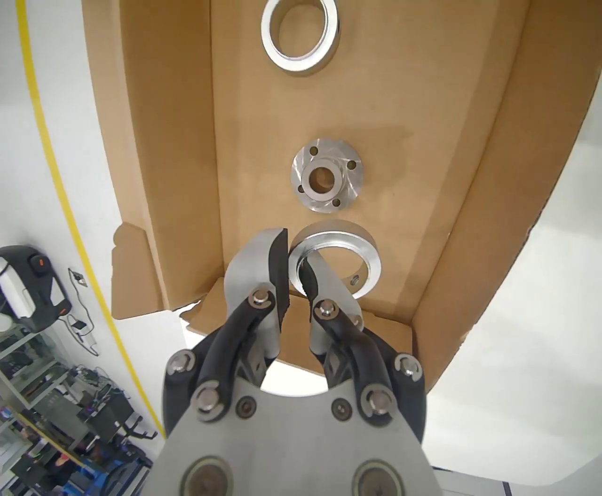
What is the depth value of point (469, 80)? Round it.
Approximately 12 cm

What is the depth value of point (511, 383)? Round it.
Approximately 21 cm

What is the depth value of point (289, 126)? Round it.
Approximately 17 cm

What is the depth value of the flange @ (327, 182)? Round it.
Approximately 17 cm

